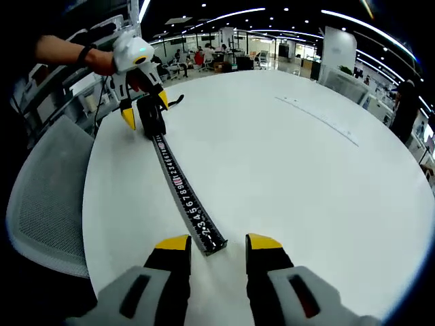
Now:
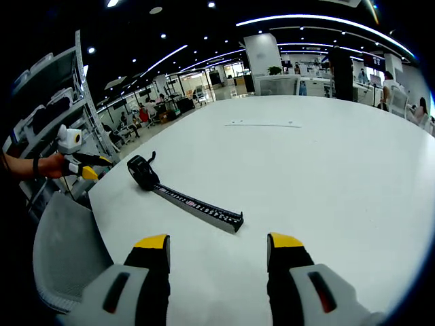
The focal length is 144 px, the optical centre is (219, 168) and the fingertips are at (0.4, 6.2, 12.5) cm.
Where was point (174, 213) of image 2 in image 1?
[156, 182]
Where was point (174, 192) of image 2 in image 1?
[170, 155]
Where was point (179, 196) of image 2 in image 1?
[172, 164]
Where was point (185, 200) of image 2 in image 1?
[175, 172]
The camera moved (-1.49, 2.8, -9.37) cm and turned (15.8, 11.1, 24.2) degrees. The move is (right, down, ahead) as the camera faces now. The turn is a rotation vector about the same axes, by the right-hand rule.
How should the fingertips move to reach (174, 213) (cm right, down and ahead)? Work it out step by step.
Same point in image 1: (156, 182)
Lens distortion: small
With the camera's turn undone = (156, 182) rotated by (-15.8, -11.1, -24.2) degrees = (135, 265)
Shift in y = 265 - 213 = 52 px
Pixels from centre = 265 - 168 = 97 px
Depth = (focal length × move down - pixels from centre × move ahead) / shift = (144 × 2.8 - 97 × (-9.37)) / 52 = (403.2 - (-908.89)) / 52 = 1312.09 / 52 = 25.2 cm
Right of the camera ≈ -8.6 cm
Down from the camera ≈ 8.6 cm
From the fingertips = (right, down, depth) - fingertips = (-8.6, 8.6, 25.2) - (0.4, 6.2, 12.5) = (-9.0, 2.4, 12.7) cm
Would closing now pinch that exact spot? no
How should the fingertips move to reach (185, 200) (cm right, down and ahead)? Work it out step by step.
Same point in image 1: (175, 172)
Lens distortion: small
With the camera's turn undone = (175, 172) rotated by (-15.8, -11.1, -24.2) degrees = (154, 242)
Shift in y = 242 - 200 = 42 px
Pixels from centre = 242 - 168 = 74 px
Depth = (focal length × move down - pixels from centre × move ahead) / shift = (144 × 2.8 - 74 × (-9.37)) / 42 = (403.2 - (-693.38)) / 42 = 1096.58 / 42 = 26.1 cm
Right of the camera ≈ -6.6 cm
Down from the camera ≈ 6.0 cm
From the fingertips = (right, down, depth) - fingertips = (-6.6, 6.0, 26.1) - (0.4, 6.2, 12.5) = (-7.0, -0.2, 13.6) cm
Would closing now pinch that exact spot? no
